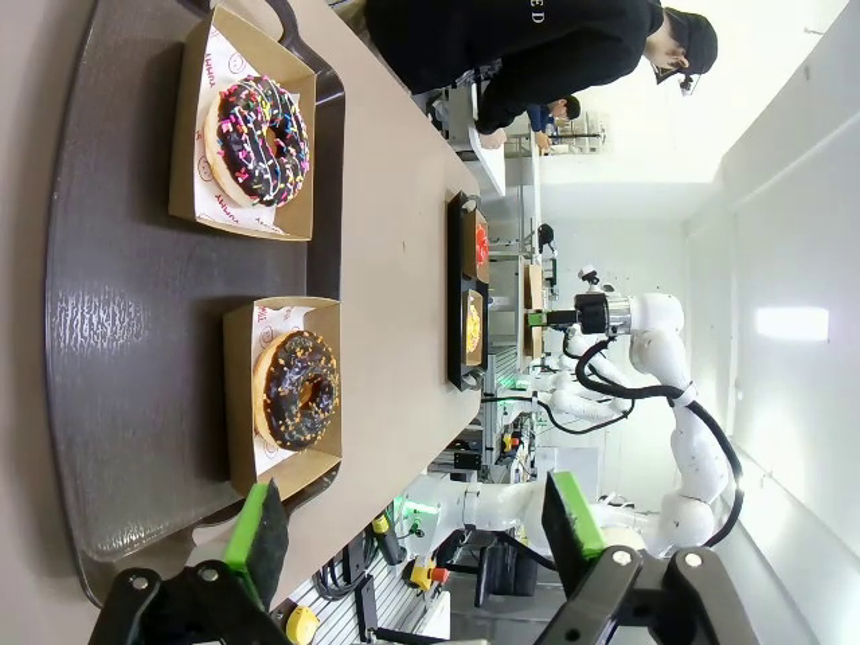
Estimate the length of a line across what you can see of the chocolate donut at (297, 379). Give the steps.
Real size ≈ 8.9 cm
Edge pixels: (296, 332), (296, 449)
Apparent size = 449 − 332 = 117 px
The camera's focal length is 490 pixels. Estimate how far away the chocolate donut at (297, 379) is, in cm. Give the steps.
Depth = focal length × real size ÷ apparent size = 490 × 8.9 ÷ 117 = 37.3 cm
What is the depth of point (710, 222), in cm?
390.9
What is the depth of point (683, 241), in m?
4.17
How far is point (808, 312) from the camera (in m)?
2.34
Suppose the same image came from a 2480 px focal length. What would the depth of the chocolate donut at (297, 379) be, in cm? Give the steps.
Depth = focal length × real size ÷ apparent size = 2480 × 8.9 ÷ 117 = 188.6 cm
